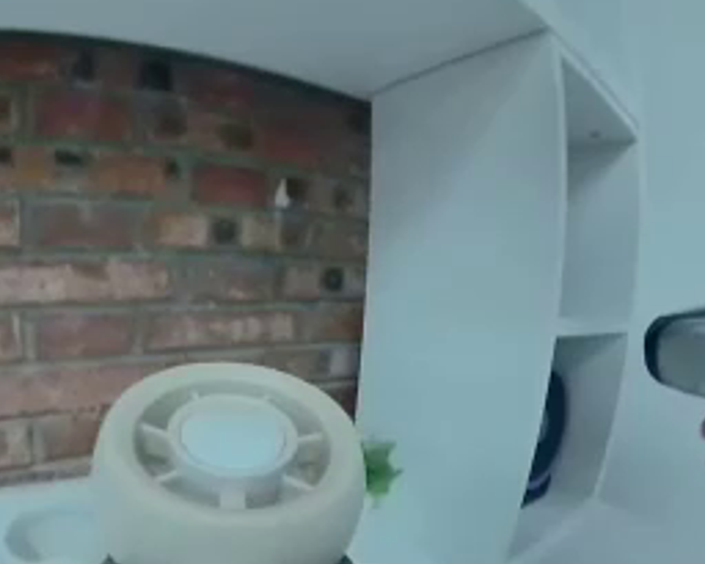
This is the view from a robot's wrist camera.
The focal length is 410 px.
Between the point at [227, 452] and the surface at [6, 447], which is at greater depth?

The surface at [6, 447].

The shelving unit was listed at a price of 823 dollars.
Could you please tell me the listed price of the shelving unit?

823 dollars

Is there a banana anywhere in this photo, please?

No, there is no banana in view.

what depth is the surface at [210, 26] at
A rough figure will do. Don't use digits.

Thirty-seven centimetres.

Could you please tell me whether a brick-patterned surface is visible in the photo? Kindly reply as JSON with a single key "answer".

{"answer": "yes"}

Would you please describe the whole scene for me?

A cream-coloured round object with a spoked, wheel-like top fills the lower part of the view, with a bit of green leafy decoration beside it. Behind it is a reddish-brown brick-patterned wall, and to the right are white panels with open shelf compartments, one of which holds something dark and rounded.

Is the surface at [323, 298] farther from the camera than the surface at [397, 474], or is it the other way around?

The surface at [323, 298].

